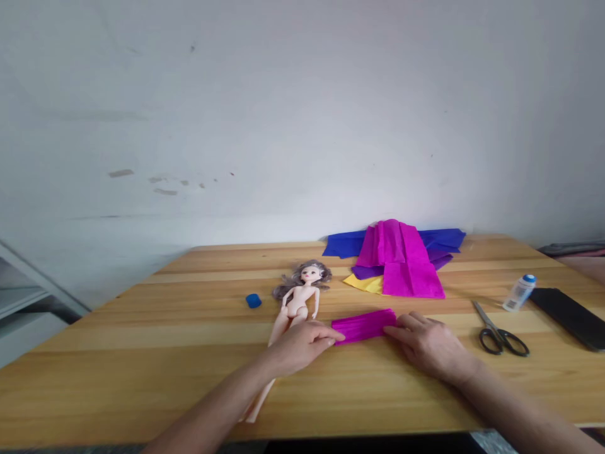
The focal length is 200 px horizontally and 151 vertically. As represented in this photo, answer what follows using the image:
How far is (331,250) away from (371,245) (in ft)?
0.465

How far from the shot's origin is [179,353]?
1.238 ft

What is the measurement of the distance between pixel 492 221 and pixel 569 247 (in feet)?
0.794

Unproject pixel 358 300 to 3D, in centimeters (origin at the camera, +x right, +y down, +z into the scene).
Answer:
(12.8, 22.6, 43.7)

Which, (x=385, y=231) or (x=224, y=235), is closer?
(x=385, y=231)

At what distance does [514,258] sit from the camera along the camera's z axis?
477 millimetres

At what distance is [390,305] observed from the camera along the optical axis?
40.5cm

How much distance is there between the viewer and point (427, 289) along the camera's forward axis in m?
0.409

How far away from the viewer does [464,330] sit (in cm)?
31.0

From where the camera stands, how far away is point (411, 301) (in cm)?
39.6

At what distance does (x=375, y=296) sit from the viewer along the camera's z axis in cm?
43.6

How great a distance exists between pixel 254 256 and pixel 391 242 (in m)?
0.465

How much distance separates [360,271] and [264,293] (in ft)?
0.835

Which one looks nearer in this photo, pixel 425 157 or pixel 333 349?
pixel 333 349

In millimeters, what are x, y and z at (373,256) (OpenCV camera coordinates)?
(211, 120, 562)

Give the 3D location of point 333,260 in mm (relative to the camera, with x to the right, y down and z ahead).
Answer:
(97, 140, 624)

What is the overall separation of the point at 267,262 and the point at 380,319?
0.424 m

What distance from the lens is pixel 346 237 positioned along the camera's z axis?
2.351 feet

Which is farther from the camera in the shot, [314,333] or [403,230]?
[403,230]

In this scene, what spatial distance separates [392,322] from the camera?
13.78 inches

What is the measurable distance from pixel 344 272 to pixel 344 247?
0.145 m
